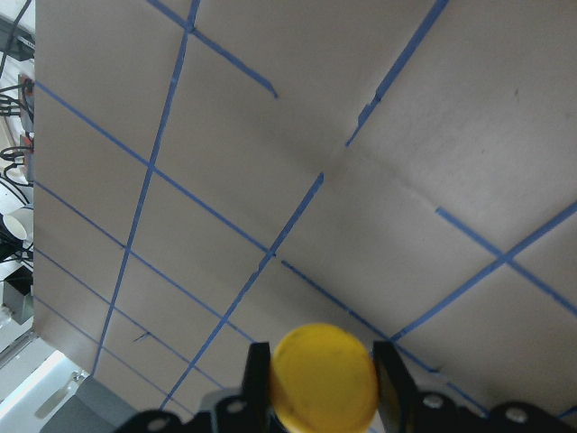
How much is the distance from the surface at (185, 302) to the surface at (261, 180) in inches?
It comes to 15.3 inches.
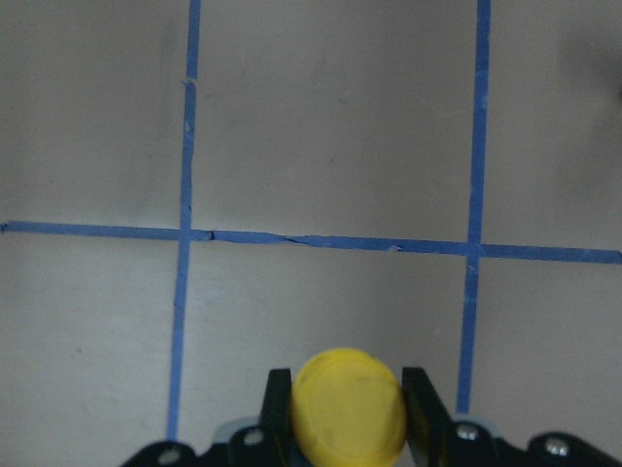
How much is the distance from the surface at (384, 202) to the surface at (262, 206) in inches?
It comes to 4.0 inches.
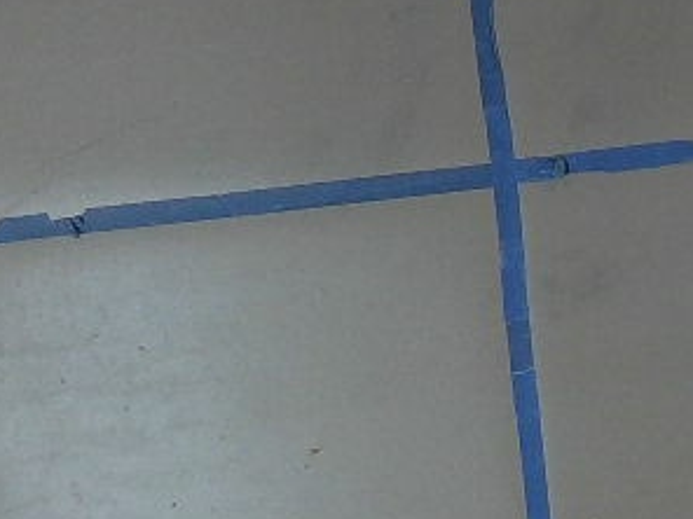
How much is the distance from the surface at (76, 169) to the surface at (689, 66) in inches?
It comes to 10.1 inches.
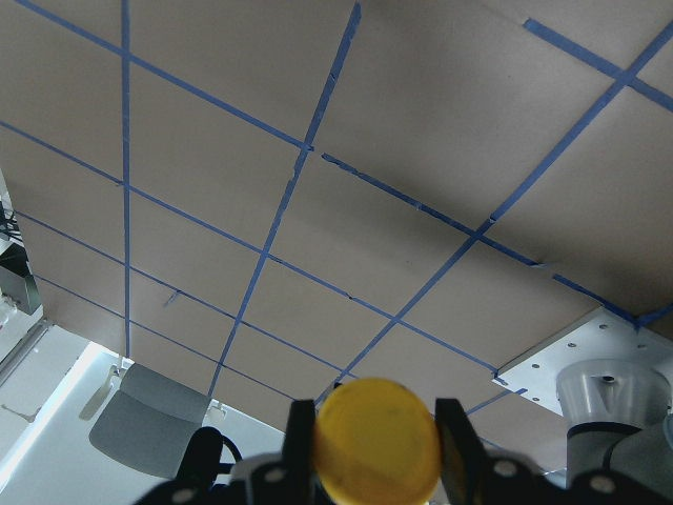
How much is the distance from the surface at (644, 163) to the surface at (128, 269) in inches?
It comes to 34.2 inches.
